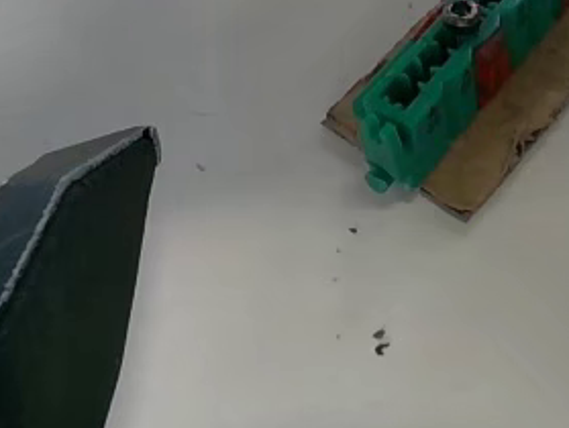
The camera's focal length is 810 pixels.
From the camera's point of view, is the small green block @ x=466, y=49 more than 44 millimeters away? yep
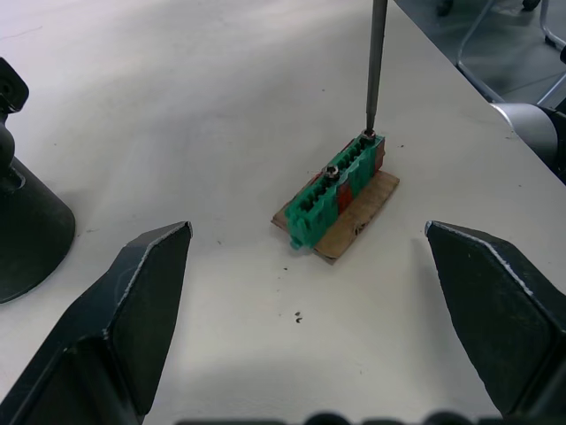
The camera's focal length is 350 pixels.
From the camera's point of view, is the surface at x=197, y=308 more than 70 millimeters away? yep
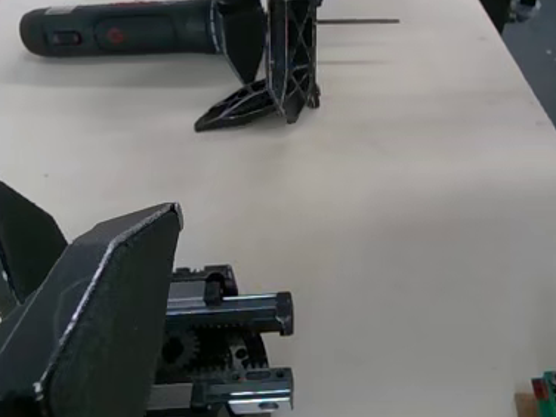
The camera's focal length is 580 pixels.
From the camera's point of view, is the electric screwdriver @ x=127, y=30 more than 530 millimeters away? nope
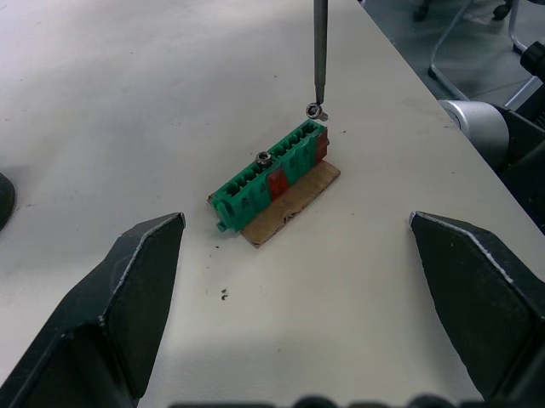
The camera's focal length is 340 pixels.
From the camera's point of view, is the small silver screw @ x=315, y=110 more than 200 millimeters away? nope
